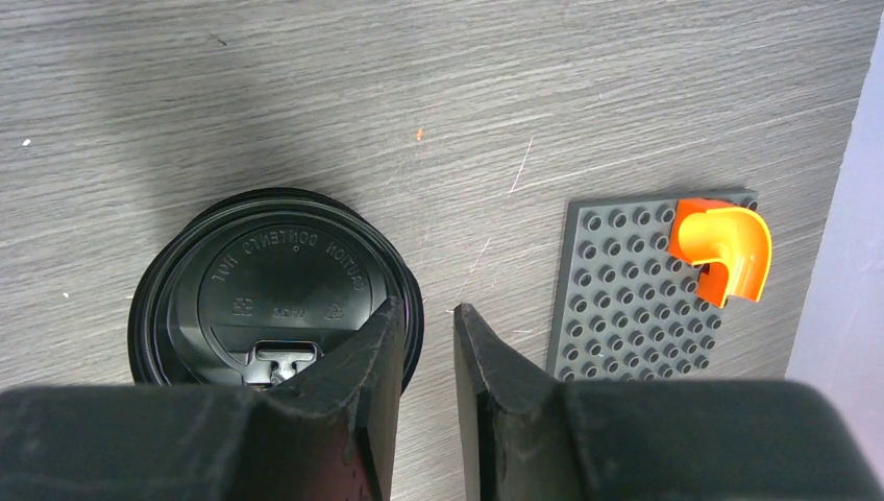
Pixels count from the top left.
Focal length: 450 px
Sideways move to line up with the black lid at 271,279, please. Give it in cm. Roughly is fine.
5 centimetres to the left.
